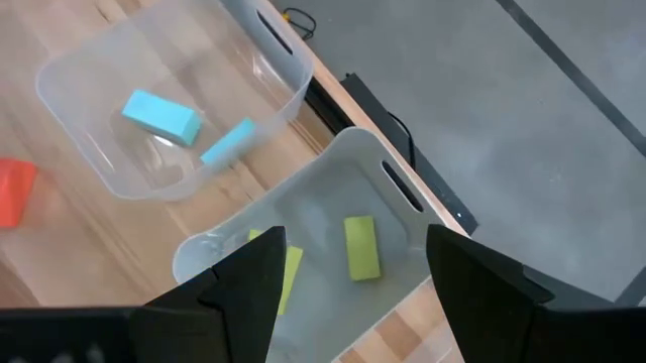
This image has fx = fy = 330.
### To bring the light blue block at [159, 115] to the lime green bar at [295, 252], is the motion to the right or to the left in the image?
right

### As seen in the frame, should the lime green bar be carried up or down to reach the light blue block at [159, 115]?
up

